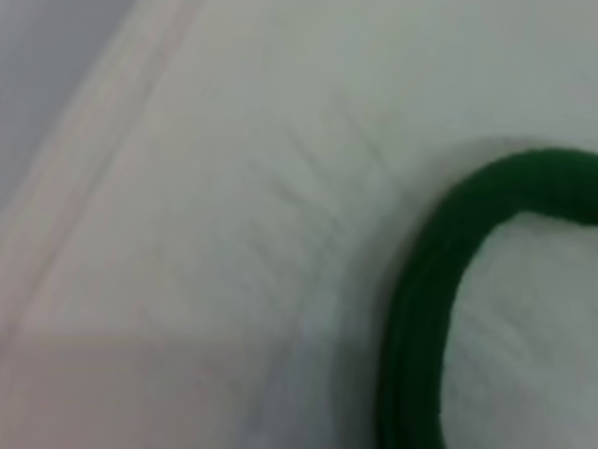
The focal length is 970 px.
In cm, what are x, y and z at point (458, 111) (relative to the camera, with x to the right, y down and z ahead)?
(3.6, -2.6, 21.8)

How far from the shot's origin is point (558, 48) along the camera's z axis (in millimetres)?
230

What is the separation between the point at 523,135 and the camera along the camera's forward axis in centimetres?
22.2

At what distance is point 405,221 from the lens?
0.682ft

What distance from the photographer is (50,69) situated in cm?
19.4

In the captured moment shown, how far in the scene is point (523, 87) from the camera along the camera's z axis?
0.224 metres

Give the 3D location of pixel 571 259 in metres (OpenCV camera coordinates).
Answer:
(0.063, 0.008, 0.224)

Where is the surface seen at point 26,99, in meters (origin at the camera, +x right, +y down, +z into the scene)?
(-0.053, -0.024, 0.190)

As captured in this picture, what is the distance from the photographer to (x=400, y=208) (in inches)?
8.20

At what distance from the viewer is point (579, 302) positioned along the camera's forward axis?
22.2cm

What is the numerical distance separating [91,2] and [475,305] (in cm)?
10.4

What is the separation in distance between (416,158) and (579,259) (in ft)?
0.154

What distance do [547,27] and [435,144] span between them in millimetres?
46

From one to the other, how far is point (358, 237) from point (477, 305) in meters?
0.031

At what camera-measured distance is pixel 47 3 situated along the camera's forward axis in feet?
0.656

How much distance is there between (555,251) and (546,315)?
1.5 centimetres

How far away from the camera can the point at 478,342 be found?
0.210m
